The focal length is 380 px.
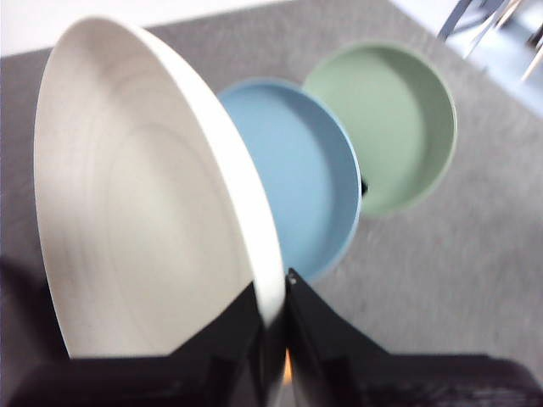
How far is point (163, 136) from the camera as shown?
17.1 centimetres

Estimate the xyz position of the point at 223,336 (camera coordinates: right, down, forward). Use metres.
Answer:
(-0.012, 0.029, 0.086)

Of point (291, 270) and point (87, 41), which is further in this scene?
point (87, 41)

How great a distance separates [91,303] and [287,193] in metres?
0.20

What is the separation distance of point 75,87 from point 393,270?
1.309ft

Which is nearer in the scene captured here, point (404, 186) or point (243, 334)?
point (243, 334)

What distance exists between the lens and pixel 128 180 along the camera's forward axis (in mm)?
197

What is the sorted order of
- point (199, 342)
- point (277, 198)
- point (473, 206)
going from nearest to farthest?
1. point (199, 342)
2. point (277, 198)
3. point (473, 206)

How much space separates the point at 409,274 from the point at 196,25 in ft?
1.69

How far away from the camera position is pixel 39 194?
0.748 feet

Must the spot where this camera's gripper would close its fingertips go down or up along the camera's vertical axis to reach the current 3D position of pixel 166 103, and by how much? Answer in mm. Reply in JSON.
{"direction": "up", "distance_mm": 68}

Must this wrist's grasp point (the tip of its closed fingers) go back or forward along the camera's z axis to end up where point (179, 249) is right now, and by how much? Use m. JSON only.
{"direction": "forward", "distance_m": 0.048}

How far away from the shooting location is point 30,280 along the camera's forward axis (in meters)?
0.36

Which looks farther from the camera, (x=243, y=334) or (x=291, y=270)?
(x=291, y=270)

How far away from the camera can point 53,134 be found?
0.21m

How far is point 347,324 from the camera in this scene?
92 millimetres

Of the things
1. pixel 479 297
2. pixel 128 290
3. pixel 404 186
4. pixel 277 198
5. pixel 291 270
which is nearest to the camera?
pixel 291 270

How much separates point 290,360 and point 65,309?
176 millimetres

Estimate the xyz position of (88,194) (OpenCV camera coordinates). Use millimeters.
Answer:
(-107, -5, 219)

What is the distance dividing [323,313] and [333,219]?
0.24 meters

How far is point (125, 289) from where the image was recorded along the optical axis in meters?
0.21

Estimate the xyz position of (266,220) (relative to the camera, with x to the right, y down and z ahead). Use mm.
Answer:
(-3, 4, 104)

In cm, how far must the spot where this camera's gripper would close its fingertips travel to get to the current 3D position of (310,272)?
22.4

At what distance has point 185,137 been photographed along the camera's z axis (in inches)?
6.28

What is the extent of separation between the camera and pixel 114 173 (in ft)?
0.67

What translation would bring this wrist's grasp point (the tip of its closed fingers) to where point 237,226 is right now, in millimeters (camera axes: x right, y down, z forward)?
(-15, -18, 14)

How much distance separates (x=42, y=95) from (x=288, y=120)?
0.20 m
